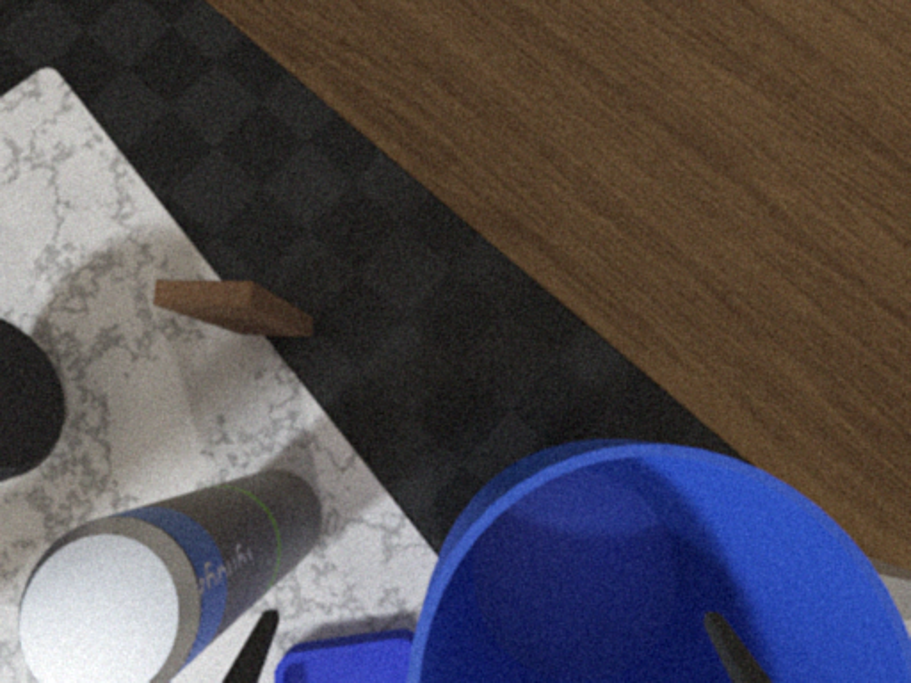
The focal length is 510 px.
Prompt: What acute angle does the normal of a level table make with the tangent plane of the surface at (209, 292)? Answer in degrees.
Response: 90°

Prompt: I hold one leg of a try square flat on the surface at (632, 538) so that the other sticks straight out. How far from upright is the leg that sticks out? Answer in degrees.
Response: 0°

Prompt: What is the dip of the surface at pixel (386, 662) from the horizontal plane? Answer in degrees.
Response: 0°

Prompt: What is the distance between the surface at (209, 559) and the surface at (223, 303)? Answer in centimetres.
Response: 9.7 cm

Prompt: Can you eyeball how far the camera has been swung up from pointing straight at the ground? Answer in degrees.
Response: 8°

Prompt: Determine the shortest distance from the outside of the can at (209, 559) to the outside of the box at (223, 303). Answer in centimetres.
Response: 7.3 cm

